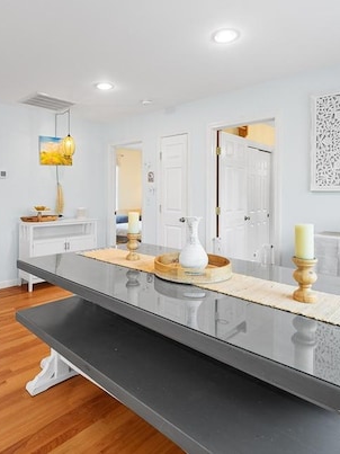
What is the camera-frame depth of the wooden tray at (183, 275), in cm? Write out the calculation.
Edges: (154, 266), (231, 270)
Physical size across the view ~ 37.4 cm
Apparent size = sqrt((231 - 154)**2 + (270 - 266)**2) = 77 px
Focal length ~ 330 px
Depth = focal length * physical size / apparent size = 330 * 37.4 / 77 = 160.3 cm
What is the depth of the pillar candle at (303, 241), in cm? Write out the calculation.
Edges: (304, 223), (304, 260)
Physical size across the view ~ 13.6 cm
Apparent size = 260 - 223 = 37 px
Depth = focal length * physical size / apparent size = 330 * 13.6 / 37 = 121.3 cm
